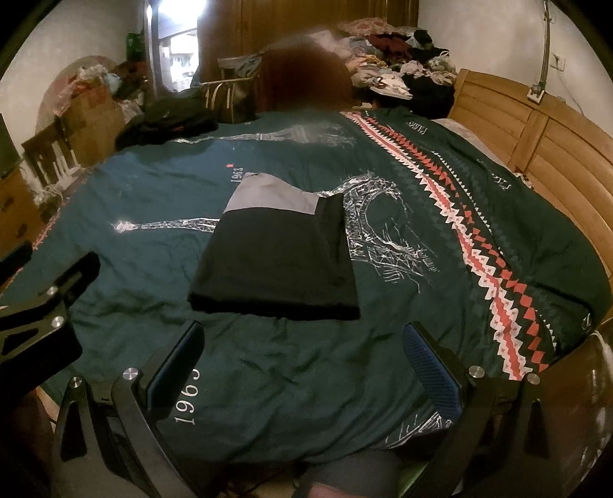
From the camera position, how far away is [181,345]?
8.2 cm

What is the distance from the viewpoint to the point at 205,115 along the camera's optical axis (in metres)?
0.85

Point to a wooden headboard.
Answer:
(536, 130)

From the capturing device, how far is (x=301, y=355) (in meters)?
0.29

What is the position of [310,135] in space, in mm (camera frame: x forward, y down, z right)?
(833, -472, 19)

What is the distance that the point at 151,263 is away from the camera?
1.251ft

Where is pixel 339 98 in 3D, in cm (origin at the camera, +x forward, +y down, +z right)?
(121.7, -98.5, 21.4)

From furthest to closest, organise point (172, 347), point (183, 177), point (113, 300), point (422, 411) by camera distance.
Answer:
point (183, 177) → point (113, 300) → point (422, 411) → point (172, 347)

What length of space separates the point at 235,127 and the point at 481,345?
1139 mm

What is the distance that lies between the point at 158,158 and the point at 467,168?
3.408ft

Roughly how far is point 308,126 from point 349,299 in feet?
2.85

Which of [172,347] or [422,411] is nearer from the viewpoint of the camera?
[172,347]

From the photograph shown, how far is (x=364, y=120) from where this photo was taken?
100.2cm

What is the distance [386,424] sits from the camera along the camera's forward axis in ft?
0.74

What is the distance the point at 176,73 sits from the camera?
64.44 inches

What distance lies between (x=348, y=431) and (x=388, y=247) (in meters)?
0.33

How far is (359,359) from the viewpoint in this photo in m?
0.29

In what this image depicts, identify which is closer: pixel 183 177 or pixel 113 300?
pixel 113 300
